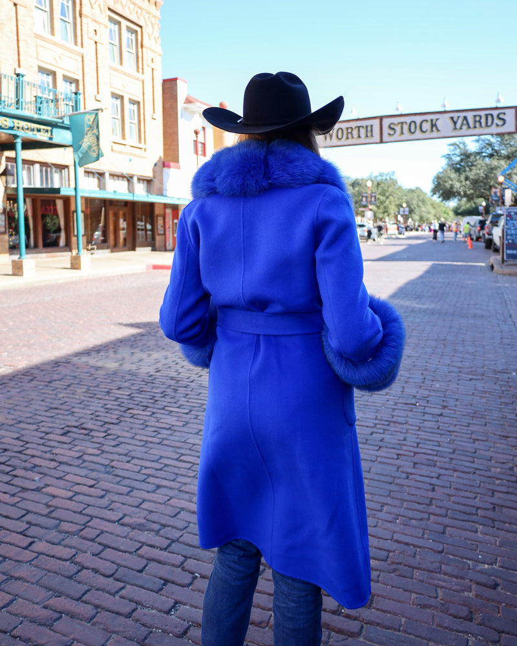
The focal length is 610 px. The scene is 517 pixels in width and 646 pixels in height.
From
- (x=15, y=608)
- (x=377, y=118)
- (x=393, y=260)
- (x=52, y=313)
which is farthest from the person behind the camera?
(x=393, y=260)

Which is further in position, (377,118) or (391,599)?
(377,118)

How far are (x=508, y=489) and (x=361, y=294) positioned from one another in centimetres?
269

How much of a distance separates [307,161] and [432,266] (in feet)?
69.8

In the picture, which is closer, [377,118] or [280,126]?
[280,126]

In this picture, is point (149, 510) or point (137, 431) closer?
point (149, 510)

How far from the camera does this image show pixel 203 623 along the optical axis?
186cm

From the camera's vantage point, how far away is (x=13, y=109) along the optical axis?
1719cm

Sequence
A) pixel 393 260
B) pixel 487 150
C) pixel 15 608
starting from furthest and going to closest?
pixel 487 150
pixel 393 260
pixel 15 608

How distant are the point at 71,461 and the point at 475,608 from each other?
2692mm

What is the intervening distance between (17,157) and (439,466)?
16.4m

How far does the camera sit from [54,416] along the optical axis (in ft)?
16.7

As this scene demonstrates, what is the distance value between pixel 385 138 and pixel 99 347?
944 cm

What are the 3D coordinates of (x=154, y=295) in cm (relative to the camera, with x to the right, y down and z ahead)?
(-227, -60, 1326)

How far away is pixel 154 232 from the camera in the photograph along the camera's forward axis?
31.6m

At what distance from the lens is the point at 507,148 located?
1982 inches

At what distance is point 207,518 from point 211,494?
2.9 inches

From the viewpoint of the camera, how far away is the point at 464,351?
7.69 m

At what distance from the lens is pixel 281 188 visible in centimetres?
168

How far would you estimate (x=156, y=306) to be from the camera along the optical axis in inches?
458

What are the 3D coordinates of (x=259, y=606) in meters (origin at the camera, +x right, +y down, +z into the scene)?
(0.00, 1.21, 2.58)

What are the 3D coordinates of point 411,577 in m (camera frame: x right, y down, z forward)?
(0.70, 1.16, 2.77)

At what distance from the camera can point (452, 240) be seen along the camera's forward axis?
52469 millimetres
